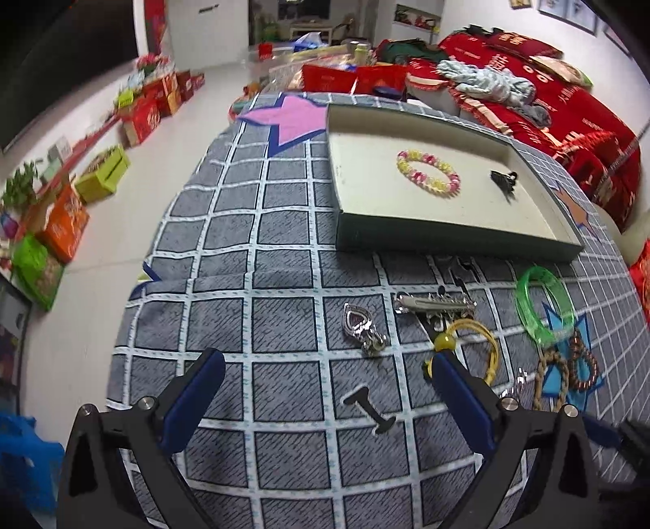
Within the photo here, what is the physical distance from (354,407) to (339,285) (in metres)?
0.076

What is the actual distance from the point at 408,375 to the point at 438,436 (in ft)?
0.140

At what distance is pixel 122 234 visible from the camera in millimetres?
886

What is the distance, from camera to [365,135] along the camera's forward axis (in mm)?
275

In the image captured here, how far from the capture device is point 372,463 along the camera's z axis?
0.347ft

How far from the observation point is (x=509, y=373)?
0.438 ft

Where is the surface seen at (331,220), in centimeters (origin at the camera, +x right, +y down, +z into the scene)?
(0.3, -4.5, 19.2)

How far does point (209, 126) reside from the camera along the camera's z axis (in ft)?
4.779

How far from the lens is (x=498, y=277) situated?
0.576 ft

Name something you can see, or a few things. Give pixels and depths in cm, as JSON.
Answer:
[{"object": "silver hair clip", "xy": [435, 303], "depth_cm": 15.2}, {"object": "heart-shaped silver charm", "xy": [362, 328], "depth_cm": 14.6}, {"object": "small black pin", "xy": [503, 181], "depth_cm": 23.8}]

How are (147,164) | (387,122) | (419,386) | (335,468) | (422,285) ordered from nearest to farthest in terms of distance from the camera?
(335,468)
(419,386)
(422,285)
(387,122)
(147,164)

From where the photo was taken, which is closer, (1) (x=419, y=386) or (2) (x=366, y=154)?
(1) (x=419, y=386)

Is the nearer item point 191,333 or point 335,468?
point 335,468

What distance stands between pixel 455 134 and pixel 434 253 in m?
0.232

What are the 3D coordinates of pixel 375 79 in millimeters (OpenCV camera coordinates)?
(149, -625, 596)

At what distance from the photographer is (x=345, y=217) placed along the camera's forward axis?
149mm

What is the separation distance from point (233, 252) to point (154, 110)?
2.376 m

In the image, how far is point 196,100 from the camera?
1.855 metres
